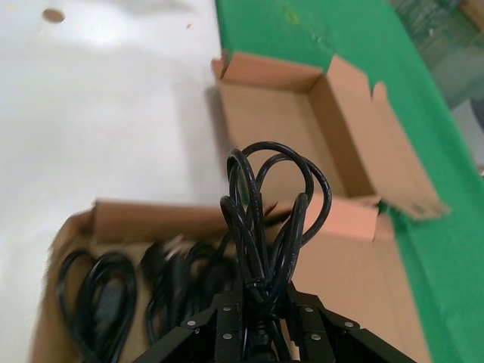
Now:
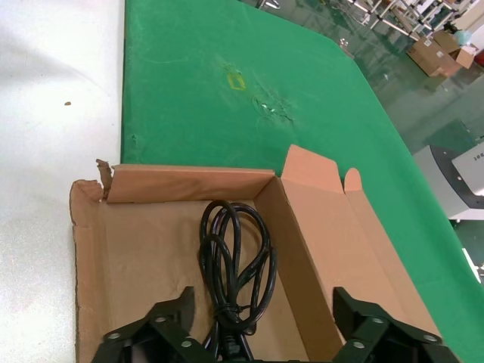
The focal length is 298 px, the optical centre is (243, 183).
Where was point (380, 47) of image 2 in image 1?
[428, 1]
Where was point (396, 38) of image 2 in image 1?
out of view
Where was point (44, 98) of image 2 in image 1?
[176, 21]
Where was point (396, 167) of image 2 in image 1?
[418, 90]
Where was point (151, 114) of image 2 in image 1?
[238, 34]
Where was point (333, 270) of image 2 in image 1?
[359, 131]
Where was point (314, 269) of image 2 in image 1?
[347, 125]
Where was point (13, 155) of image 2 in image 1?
[167, 51]
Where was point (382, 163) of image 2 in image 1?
[406, 85]
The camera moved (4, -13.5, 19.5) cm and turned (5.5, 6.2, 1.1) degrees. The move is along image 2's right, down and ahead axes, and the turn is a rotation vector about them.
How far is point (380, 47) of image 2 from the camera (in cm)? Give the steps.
Same point in image 1: (428, 1)
Lens distortion: small
With the camera's turn undone = (428, 1) rotated by (-5.5, -6.2, -1.1) degrees = (375, 44)
Disparity in x = 375 - 380 = -5 px, too small to triangulate
Depth ≈ 370.6 cm
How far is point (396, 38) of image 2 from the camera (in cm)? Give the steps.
Same point in image 1: out of view, so can't triangulate
Depth ≈ 422.2 cm
